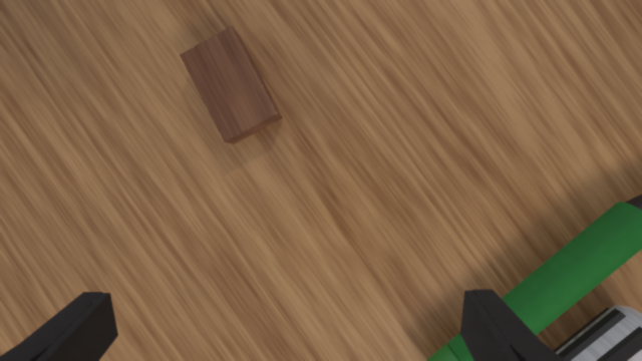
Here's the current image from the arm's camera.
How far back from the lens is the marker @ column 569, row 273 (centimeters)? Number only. 15.1
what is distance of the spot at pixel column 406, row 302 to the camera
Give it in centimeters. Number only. 17.3
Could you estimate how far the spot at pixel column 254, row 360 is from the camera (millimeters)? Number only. 178
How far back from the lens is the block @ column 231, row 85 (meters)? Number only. 0.162
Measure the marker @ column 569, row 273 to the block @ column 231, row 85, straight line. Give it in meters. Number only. 0.156
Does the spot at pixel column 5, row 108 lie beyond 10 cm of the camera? Yes
